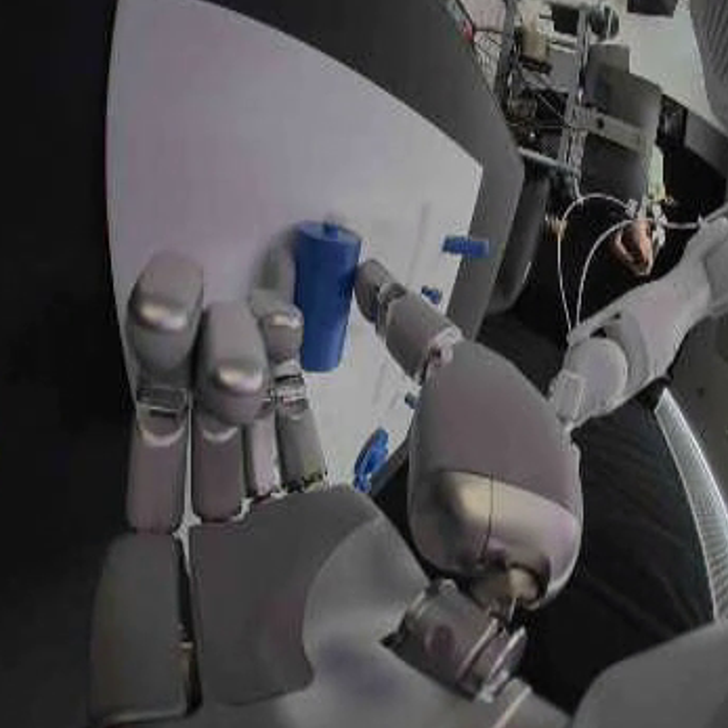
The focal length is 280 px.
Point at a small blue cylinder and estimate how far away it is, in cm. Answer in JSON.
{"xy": [328, 294], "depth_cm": 14.3}
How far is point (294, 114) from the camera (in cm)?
11.6
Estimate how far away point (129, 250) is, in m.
0.087
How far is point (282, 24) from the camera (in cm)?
9.4
